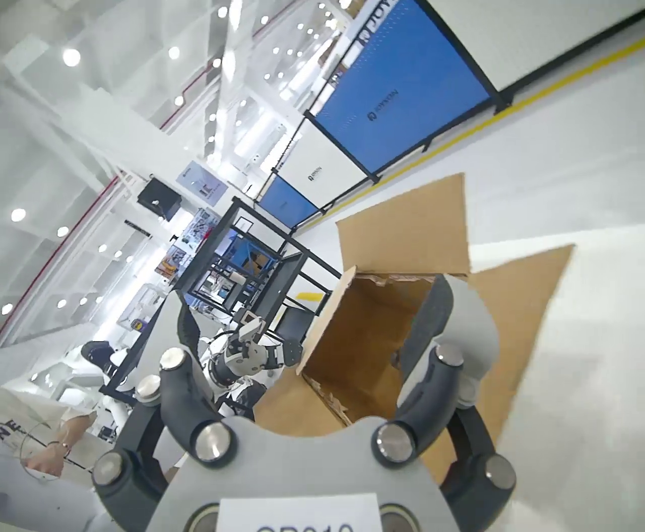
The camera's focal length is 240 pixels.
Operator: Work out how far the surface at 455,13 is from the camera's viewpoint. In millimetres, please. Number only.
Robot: 1414
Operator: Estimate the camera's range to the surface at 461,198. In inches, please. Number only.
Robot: 11
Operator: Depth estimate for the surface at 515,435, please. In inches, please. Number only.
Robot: 12
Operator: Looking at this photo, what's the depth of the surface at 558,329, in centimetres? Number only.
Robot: 31
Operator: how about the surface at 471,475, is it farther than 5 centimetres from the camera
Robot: yes
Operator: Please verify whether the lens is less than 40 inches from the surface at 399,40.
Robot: no
